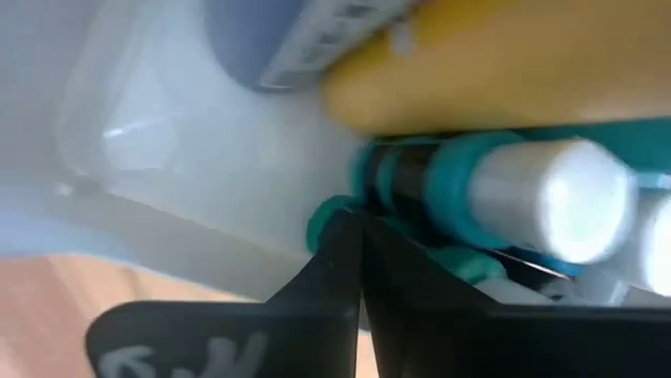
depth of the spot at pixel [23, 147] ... 11.6cm
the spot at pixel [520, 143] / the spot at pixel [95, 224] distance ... 14.0cm
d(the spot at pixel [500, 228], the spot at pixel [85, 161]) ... 14.1cm
